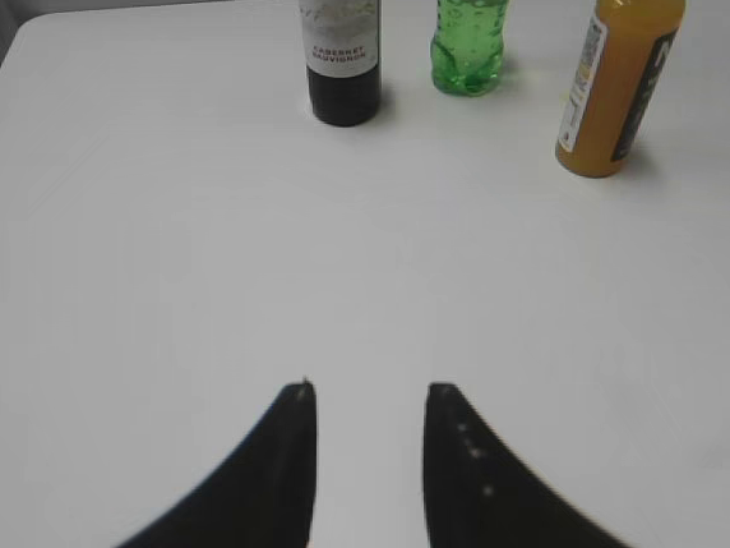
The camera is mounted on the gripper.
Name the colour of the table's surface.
White or light grey
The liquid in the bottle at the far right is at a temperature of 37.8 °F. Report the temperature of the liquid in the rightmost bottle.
The liquid in the rightmost bottle is at 37.8 °F.
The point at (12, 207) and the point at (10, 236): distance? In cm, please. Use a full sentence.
The distance of the point at (12, 207) from the point at (10, 236) is about 3.4 centimetres.
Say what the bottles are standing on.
A pale table
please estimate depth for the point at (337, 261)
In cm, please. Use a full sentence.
Relative to the camera, the point at (337, 261) sits at a depth of 44.6 centimetres.
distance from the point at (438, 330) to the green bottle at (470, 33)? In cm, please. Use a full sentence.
The actual distance between the point at (438, 330) and the green bottle at (470, 33) is close to 26.1 centimetres.
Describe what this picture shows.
Two dark gripper fingers reach over a pale table with three bottles standing along its far side: a dark wine bottle, a green bottle and an orange one.
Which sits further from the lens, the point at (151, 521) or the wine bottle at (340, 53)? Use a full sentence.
Of the wine bottle at (340, 53) and the point at (151, 521), the more distant from the viewpoint is the wine bottle at (340, 53).
